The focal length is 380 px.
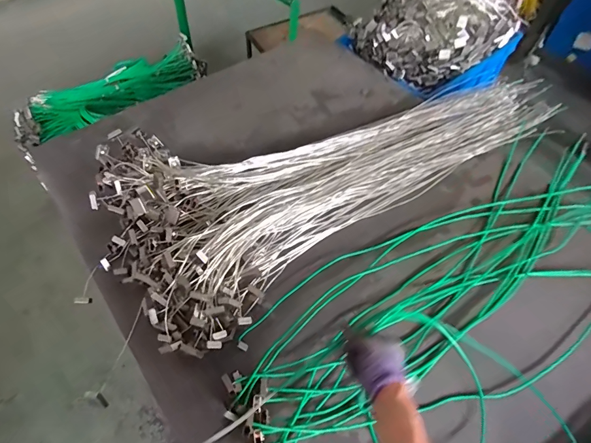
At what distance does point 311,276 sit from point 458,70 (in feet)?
3.004

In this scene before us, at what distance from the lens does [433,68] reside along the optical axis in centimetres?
122.9

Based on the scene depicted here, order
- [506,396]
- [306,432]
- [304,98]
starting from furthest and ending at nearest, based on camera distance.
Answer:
1. [304,98]
2. [506,396]
3. [306,432]

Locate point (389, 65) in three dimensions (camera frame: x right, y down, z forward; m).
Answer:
(0.293, -0.493, 1.221)

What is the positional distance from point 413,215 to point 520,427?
42.9cm

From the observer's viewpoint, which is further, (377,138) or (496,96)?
(496,96)

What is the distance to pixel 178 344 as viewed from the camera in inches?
24.62

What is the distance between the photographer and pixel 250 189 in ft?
2.799

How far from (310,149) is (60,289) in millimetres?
1231

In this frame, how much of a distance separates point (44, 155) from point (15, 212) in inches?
33.86

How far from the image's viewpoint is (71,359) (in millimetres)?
1352

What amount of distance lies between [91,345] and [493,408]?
4.329 ft

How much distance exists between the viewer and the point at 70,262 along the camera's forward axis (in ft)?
5.028

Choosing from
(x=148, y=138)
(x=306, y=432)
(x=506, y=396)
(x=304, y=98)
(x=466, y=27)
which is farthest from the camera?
(x=466, y=27)

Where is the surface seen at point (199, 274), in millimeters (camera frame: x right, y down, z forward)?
(-174, 95, 674)

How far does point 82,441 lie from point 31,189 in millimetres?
1083

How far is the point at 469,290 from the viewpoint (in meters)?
0.779

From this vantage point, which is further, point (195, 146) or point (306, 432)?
point (195, 146)

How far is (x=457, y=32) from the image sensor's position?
3.838 ft

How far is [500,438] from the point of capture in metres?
0.656

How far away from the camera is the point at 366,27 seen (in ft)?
4.186

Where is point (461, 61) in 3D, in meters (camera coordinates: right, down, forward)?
(0.501, -0.485, 1.196)
